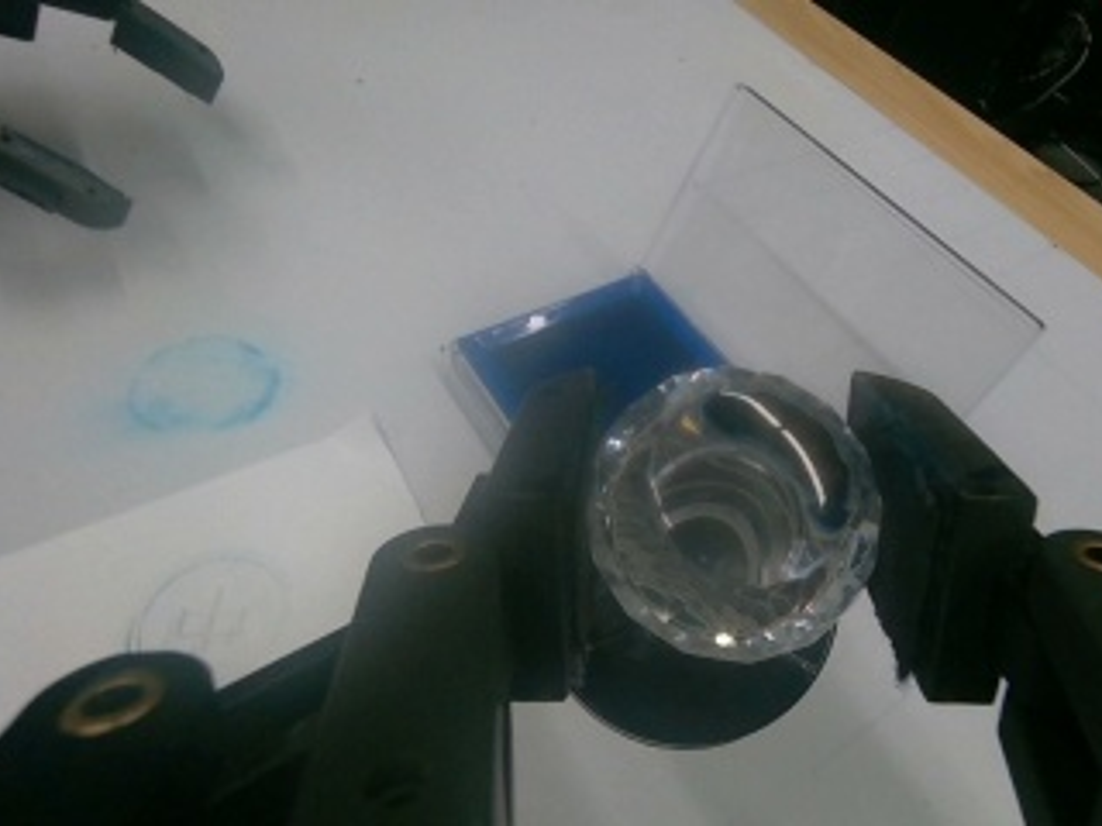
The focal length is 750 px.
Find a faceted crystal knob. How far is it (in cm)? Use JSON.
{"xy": [731, 507], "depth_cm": 9.0}
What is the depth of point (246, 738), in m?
0.061
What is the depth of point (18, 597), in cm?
21.2
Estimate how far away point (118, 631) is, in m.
0.210
